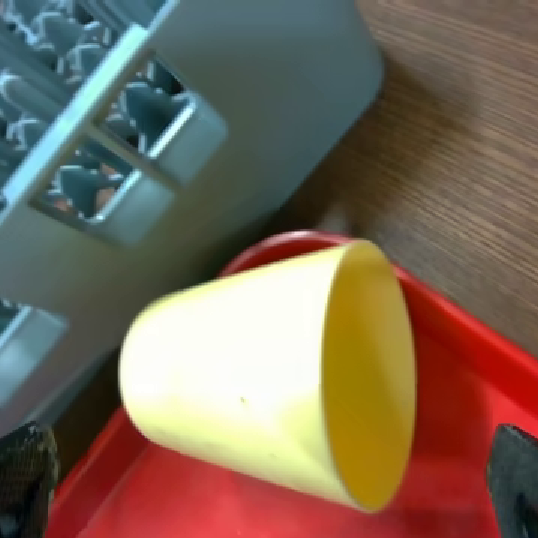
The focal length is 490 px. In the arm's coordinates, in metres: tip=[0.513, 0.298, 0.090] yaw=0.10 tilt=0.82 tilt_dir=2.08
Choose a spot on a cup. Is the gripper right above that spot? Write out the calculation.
Cup: pixel (269, 393)
Where the gripper would land: (312, 443)
Gap right in the image ≈ -0.011 m
Gap up in the image ≈ 0.011 m
Image right, in the arm's axes = (cos(yaw), sin(yaw)) = (cos(0.10), sin(0.10)) = (0.995, 0.100)
Image up, in the arm's axes = (-sin(yaw), cos(yaw)) = (-0.100, 0.995)
Move = gap right × image right + gap up × image up = -0.011 × (0.995, 0.100) + 0.011 × (-0.100, 0.995) = (-0.012, 0.010) m
New position = tip + move = (0.513, 0.298) + (-0.012, 0.010) = (0.501, 0.308) m
Distance to move = √((-0.012)² + 0.010²) = 0.016 m
Lined up (within 0.02 m)? 0.016 < 0.02, so yes
